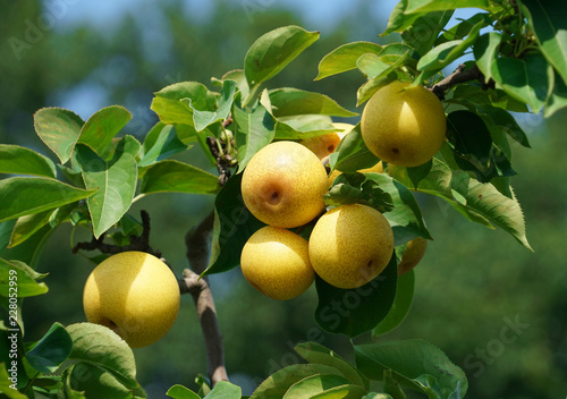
Q: Length of the straight line joining the green leaf at [471, 198] and the pear cluster at [297, 205]? [centimeters]
A: 15.6
Q: To pick up the pear cluster, how wide is it across? [centimeters]
A: 13.5
Q: Quick check: width of the ripe pear at [133, 297]? [centimeters]
A: 8.2
Q: Compute the real length of the green leaf at [471, 198]. [centimeters]
A: 12.5
Q: At what distance from the camera does the tree branch at [204, 298] appear? [centimeters]
A: 94.9
Q: The ripe pear at [133, 297] is how far from the camera? [centimeters]
A: 79.9
Q: Give the depth of the pear cluster relative to the camera. [centimeters]
A: 76.4
